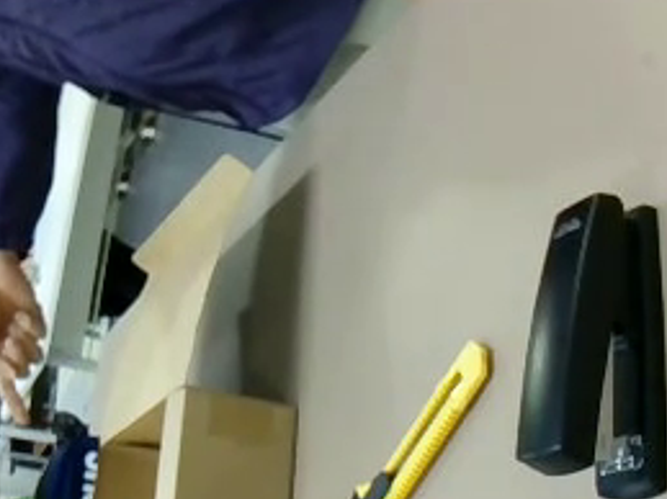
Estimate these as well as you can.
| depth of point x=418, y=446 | 0.483 m |
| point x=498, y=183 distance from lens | 0.498 m |
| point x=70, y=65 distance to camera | 0.825 m |
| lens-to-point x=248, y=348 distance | 0.776 m |
